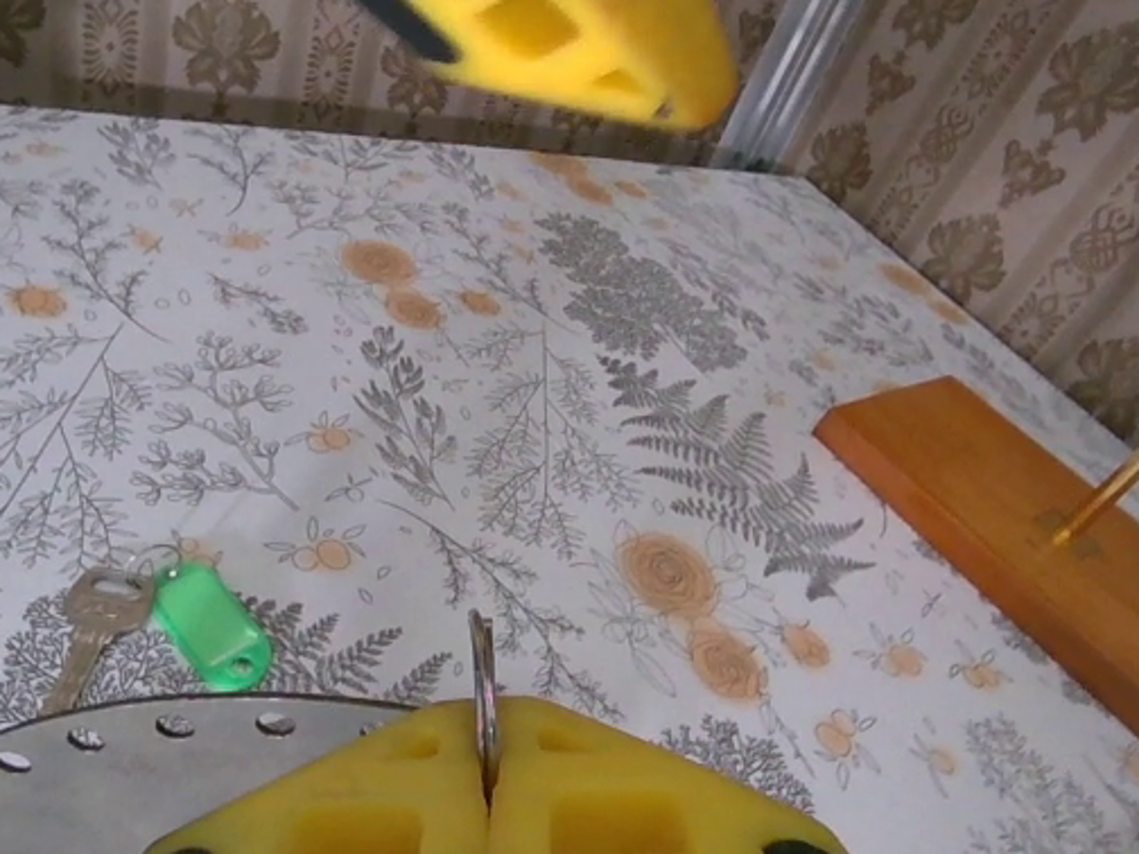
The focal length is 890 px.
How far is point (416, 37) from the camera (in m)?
0.110
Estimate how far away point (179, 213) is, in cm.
43.5
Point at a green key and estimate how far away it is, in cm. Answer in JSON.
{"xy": [200, 613], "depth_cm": 26.5}
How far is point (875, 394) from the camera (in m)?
0.497
